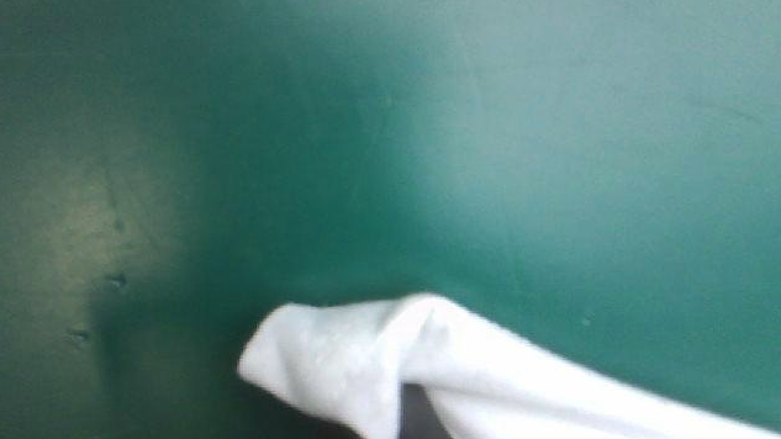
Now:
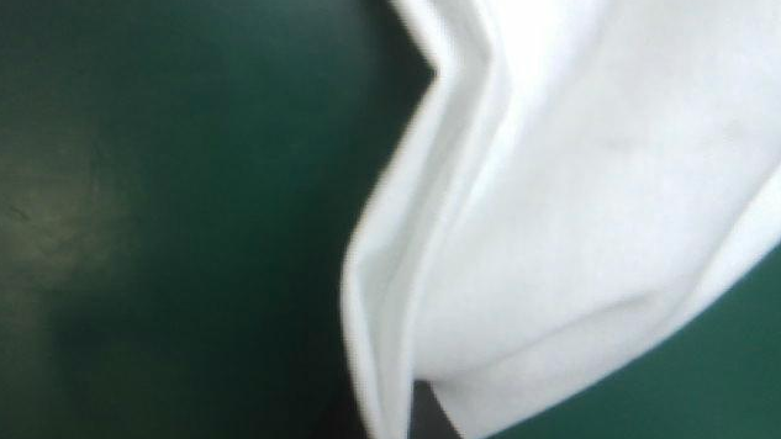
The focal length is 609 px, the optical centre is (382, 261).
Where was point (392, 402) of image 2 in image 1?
moved
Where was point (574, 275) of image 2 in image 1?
out of view
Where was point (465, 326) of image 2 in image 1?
out of view
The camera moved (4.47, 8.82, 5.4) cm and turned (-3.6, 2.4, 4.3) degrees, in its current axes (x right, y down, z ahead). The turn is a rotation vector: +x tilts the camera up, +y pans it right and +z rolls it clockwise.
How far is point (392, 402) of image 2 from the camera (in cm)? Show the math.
In image 1: it moved, so can't triangulate
Depth by eye ≈ 9.9 cm
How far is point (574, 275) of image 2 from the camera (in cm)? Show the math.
In image 1: out of view, so can't triangulate
Depth by eye ≈ 11.0 cm
